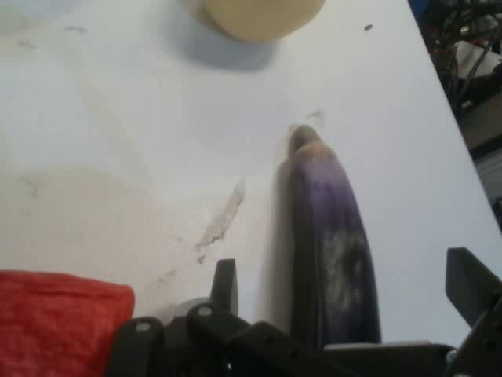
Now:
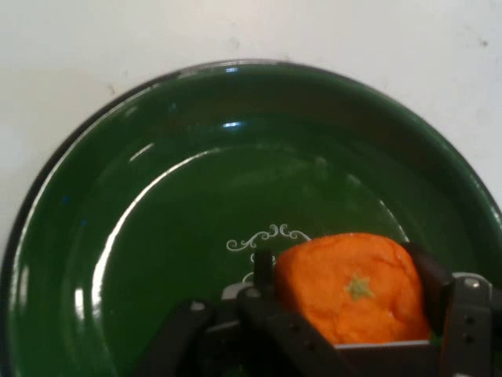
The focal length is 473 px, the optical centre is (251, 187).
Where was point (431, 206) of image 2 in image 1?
out of view
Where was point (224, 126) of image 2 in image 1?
out of view
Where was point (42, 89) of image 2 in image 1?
out of view
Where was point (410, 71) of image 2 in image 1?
out of view
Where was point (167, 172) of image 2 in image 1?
out of view
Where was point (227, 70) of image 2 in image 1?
out of view
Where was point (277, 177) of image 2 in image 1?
out of view
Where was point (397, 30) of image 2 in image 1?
out of view
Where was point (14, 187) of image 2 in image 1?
out of view
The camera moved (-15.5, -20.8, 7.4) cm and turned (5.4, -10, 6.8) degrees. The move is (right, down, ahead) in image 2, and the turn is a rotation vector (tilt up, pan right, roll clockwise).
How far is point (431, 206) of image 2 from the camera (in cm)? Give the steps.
Match in image 1: out of view, so can't triangulate
Depth by eye ≈ 24.5 cm
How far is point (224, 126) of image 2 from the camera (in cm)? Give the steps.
Match in image 1: out of view, so can't triangulate
Depth by eye ≈ 25.3 cm
